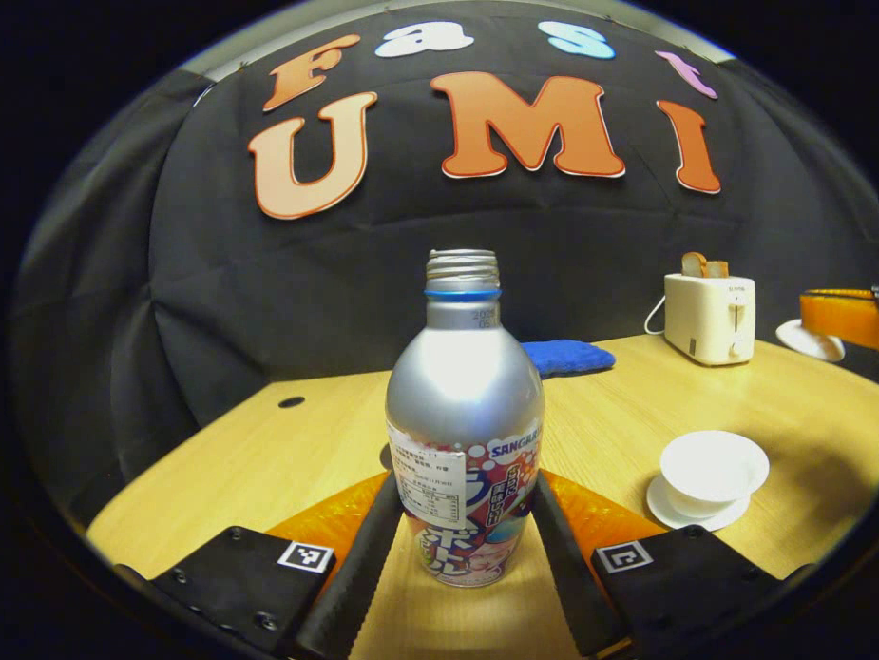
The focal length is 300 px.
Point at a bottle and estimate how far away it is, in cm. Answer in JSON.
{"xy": [466, 391], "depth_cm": 9.3}
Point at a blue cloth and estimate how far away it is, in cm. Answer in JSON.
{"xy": [563, 358], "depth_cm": 49.1}
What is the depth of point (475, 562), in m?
0.110
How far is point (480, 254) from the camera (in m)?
0.102
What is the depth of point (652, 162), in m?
0.448
